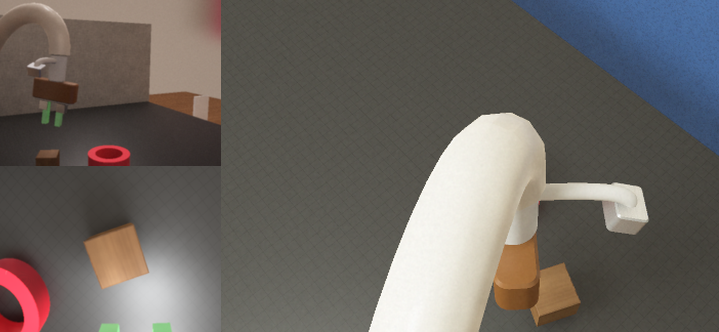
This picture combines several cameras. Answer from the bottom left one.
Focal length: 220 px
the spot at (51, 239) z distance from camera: 27 cm
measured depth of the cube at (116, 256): 22 cm
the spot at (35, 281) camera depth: 26 cm
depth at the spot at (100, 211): 26 cm
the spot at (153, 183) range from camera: 26 cm
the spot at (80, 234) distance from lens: 27 cm
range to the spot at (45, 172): 26 cm
